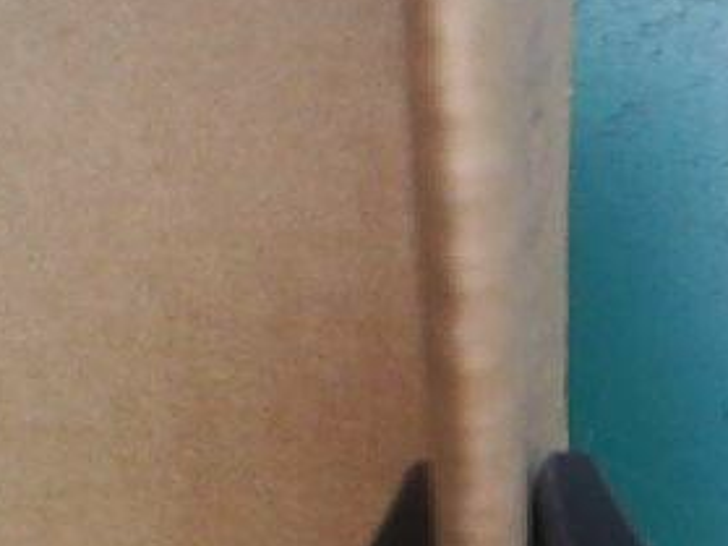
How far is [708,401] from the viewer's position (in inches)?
11.80

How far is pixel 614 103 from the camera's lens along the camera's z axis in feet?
1.014

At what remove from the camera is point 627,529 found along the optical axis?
0.337 ft

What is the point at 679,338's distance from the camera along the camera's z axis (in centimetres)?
30.2

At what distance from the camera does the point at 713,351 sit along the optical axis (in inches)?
11.80

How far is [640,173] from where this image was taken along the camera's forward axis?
306 mm

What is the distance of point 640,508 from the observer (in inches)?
11.95

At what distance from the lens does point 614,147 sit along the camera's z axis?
0.309 meters
